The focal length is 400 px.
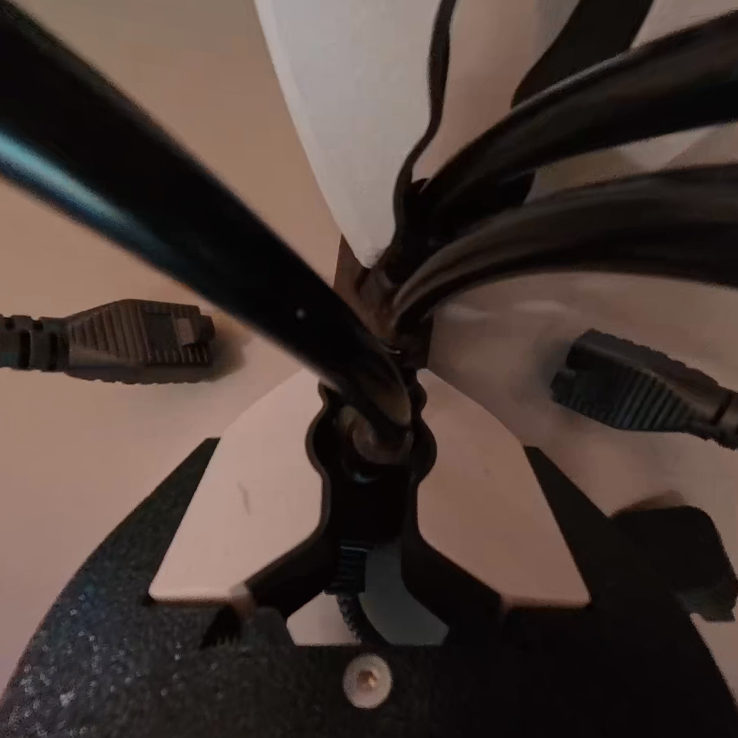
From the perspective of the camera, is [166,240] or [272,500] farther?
[272,500]

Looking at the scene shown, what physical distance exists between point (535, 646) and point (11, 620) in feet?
0.712

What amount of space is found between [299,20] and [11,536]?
0.217m

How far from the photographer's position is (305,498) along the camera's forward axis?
77 millimetres

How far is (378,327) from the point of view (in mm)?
105

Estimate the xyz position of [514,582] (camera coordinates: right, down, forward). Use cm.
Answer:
(2.3, 3.5, 6.1)

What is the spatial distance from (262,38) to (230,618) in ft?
0.761

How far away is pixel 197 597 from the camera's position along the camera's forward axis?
59mm

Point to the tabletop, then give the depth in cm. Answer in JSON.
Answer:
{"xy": [48, 497], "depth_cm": 16.9}

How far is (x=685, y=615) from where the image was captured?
5.7 cm

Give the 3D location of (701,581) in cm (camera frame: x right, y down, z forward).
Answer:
(11.0, 7.1, 12.5)

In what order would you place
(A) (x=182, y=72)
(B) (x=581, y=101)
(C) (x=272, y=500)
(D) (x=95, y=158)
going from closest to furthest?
1. (D) (x=95, y=158)
2. (B) (x=581, y=101)
3. (C) (x=272, y=500)
4. (A) (x=182, y=72)

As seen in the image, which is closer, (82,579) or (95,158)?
(95,158)

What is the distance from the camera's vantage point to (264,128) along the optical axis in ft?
0.622

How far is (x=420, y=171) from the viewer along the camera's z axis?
18.3 centimetres

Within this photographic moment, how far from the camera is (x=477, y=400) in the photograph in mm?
170

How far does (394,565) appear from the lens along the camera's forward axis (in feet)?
0.526

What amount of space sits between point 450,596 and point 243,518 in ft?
0.130
